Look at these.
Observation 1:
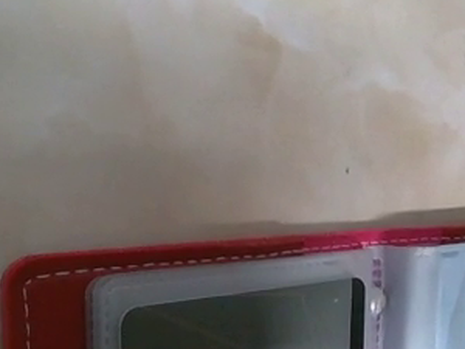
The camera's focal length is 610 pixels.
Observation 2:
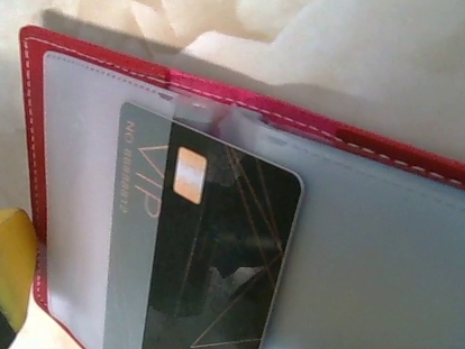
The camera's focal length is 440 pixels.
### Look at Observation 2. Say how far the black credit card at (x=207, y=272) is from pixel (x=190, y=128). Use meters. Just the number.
0.034

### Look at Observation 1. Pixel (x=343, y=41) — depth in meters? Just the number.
0.133

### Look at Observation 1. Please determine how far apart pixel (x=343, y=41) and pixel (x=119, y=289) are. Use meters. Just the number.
0.072

